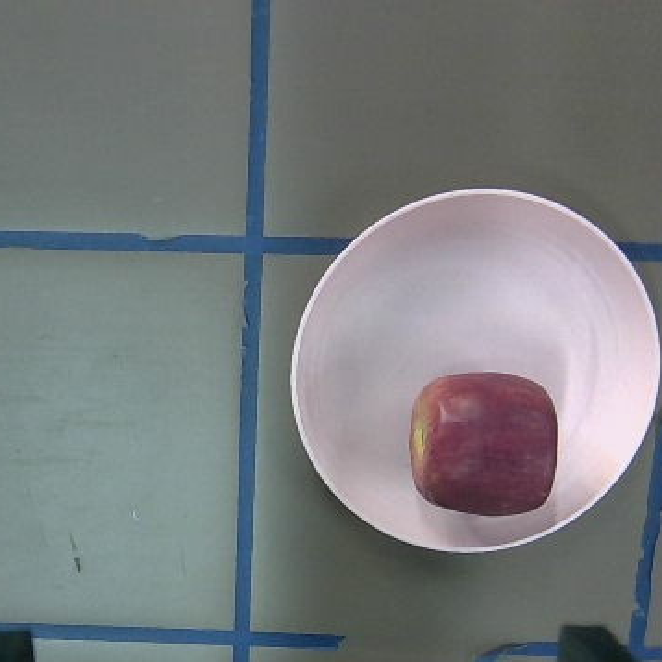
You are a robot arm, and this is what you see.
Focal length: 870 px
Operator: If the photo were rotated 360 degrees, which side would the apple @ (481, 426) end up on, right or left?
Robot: right
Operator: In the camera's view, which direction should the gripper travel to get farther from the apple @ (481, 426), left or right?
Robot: left
